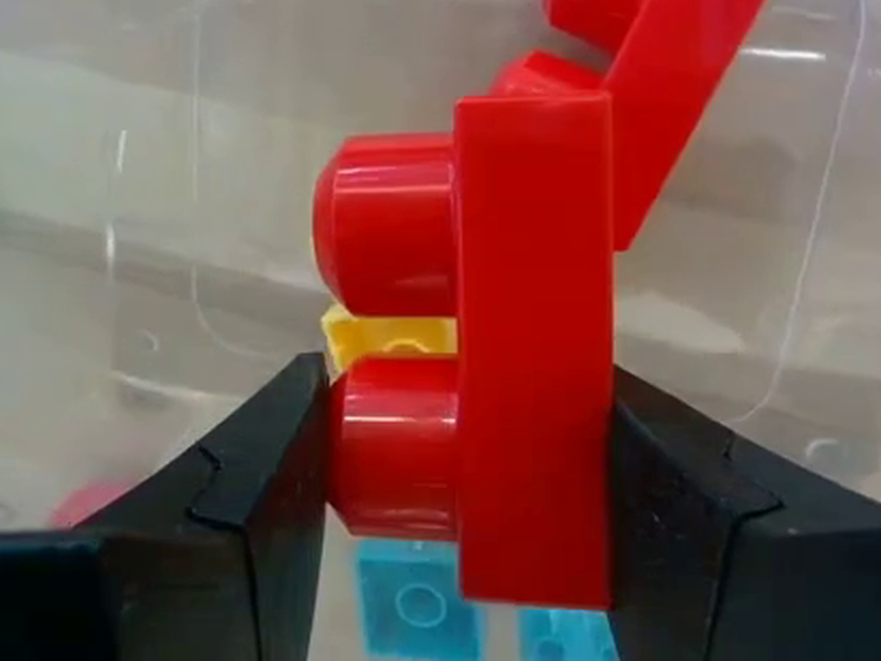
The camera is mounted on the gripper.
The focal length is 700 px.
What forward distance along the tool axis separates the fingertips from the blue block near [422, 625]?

4.3 cm.

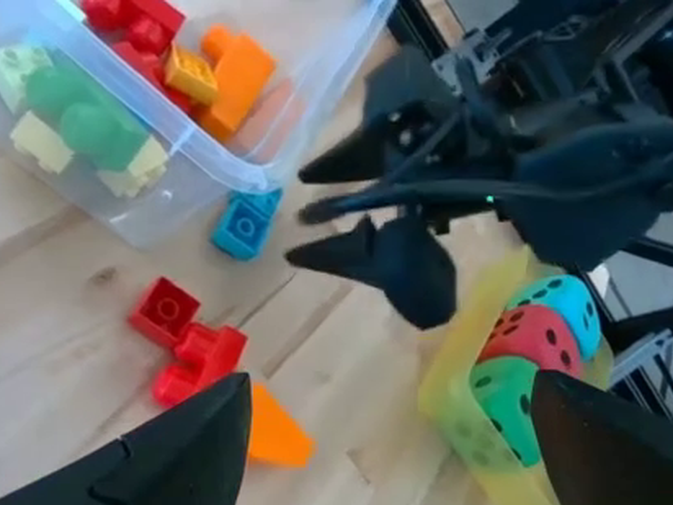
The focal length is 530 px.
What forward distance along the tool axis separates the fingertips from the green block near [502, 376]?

33.1 cm.

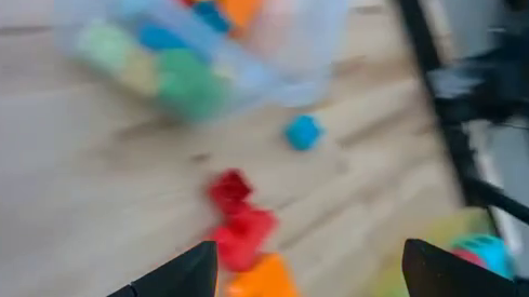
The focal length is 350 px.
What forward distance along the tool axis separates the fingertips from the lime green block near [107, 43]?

23.4 cm.

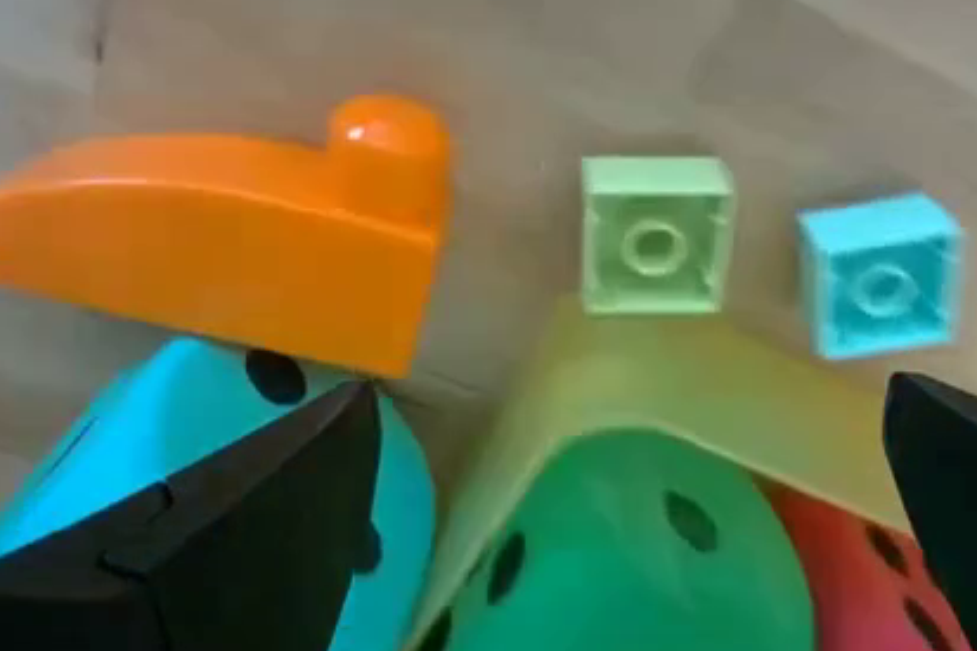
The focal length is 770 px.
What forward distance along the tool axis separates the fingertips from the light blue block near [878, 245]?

7.3 cm.

